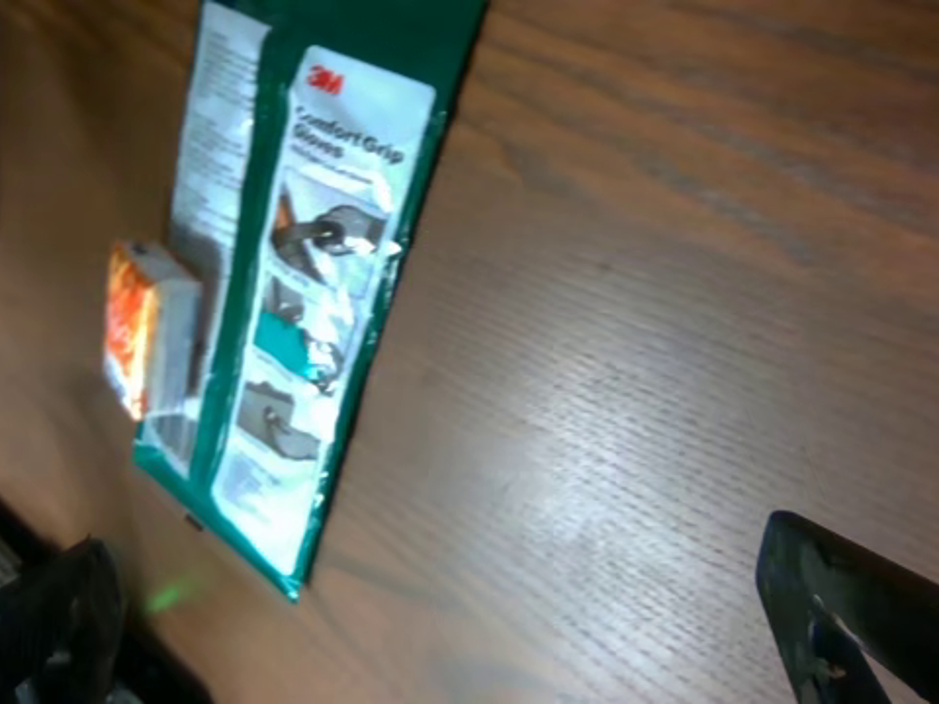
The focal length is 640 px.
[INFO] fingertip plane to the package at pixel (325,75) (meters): 0.19
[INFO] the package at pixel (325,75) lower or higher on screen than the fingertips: higher
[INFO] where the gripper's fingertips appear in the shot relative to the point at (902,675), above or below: above
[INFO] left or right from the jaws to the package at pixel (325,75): left
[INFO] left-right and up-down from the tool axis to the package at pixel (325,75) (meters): 0.04 to the left; 0.07 up
